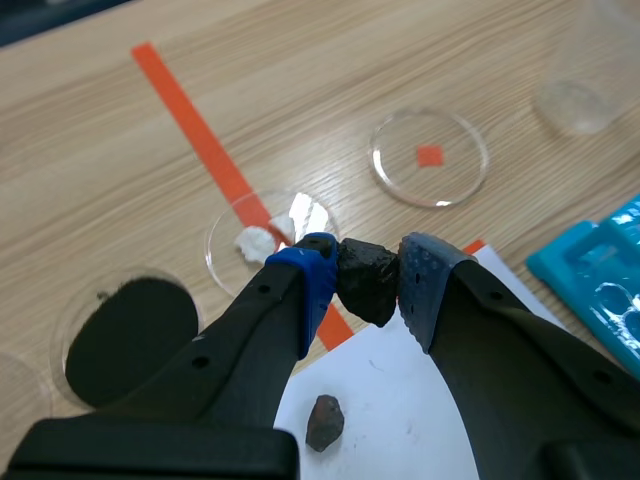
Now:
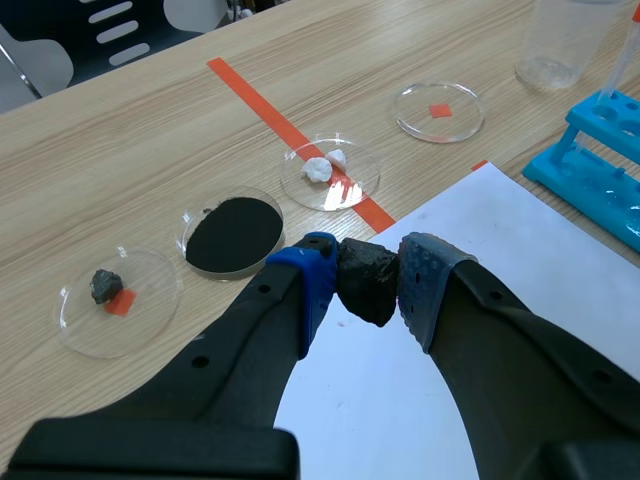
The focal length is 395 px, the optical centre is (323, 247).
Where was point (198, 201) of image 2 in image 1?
[92, 278]
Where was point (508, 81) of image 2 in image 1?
[522, 114]
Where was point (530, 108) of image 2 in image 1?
[546, 160]
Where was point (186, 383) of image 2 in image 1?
on the gripper
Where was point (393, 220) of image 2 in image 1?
[350, 331]
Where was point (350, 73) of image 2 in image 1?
[319, 84]
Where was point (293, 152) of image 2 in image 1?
[229, 207]
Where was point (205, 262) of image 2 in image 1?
[90, 379]
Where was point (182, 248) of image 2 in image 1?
[62, 355]
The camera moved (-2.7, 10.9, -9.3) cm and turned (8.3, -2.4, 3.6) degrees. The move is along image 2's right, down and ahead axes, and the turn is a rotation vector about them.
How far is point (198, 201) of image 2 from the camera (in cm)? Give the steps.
In image 1: (92, 278)
Lens distortion: small
Corrected for the turn = (92, 278) rotated by (-8.3, 2.4, -3.6) degrees = (113, 349)
Disparity in y = 349 - 201 = 148 px
Pixels from centre = 349 - 247 = 102 px
Depth = (focal length * move down - pixels from centre * move ahead) / disparity = (395 * 10.9 - 102 * (-9.3)) / 148 = (4305.5 - (-948.6)) / 148 = 5254.1 / 148 = 35.5 cm
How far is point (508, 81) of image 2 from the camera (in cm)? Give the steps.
In image 1: (522, 114)
Lens distortion: small
Corrected for the turn = (522, 114) rotated by (-8.3, 2.4, -3.6) degrees = (528, 161)
Disparity in y = 161 - 81 = 80 px
Pixels from centre = 161 - 247 = -86 px
Depth = (focal length * move down - pixels from centre * move ahead) / disparity = (395 * 10.9 - (-86) * (-9.3)) / 80 = (4305.5 - 799.8) / 80 = 3505.7 / 80 = 43.8 cm
